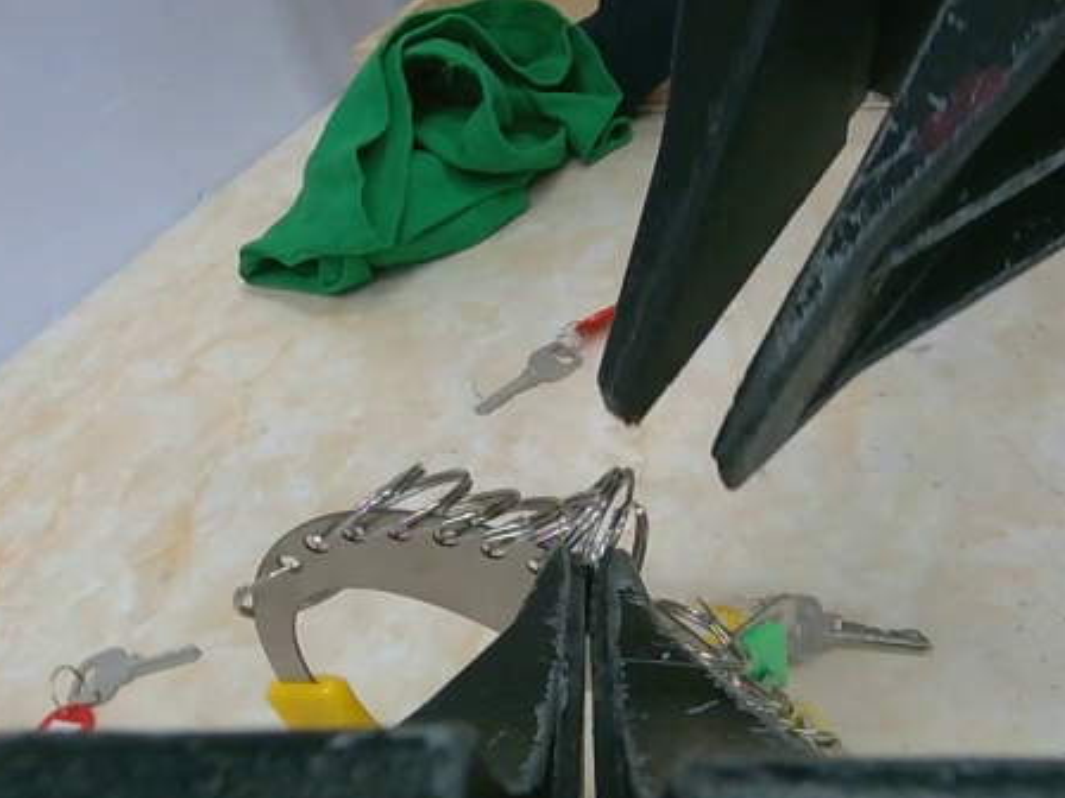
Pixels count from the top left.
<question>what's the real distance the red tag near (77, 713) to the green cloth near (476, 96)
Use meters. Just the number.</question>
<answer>0.350</answer>
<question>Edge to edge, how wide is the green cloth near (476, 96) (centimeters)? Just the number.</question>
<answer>10.5</answer>
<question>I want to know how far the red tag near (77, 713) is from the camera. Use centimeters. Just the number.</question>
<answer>34.4</answer>
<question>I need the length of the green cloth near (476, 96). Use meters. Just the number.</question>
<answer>0.245</answer>
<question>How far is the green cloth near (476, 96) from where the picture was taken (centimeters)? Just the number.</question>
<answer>49.4</answer>
